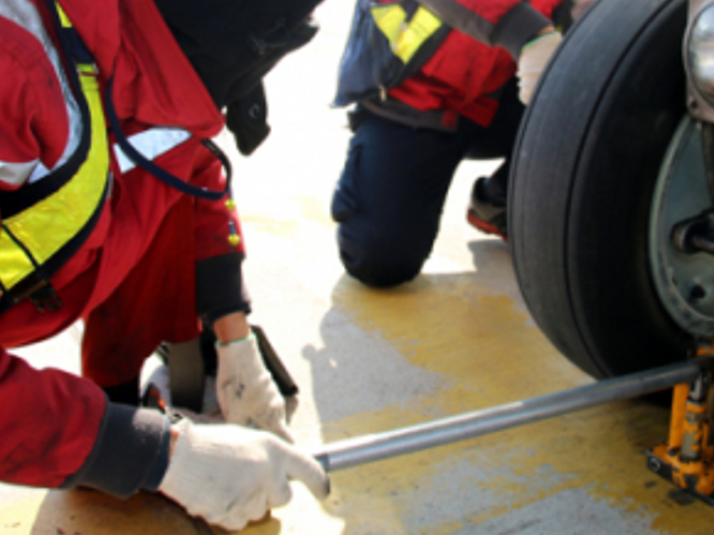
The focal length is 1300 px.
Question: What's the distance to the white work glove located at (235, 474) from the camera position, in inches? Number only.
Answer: 62.0

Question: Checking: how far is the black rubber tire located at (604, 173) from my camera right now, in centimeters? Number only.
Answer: 186.7

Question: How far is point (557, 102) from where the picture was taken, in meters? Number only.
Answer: 1.920

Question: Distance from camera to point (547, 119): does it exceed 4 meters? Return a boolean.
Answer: false

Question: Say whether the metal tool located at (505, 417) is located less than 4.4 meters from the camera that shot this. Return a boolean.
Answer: true

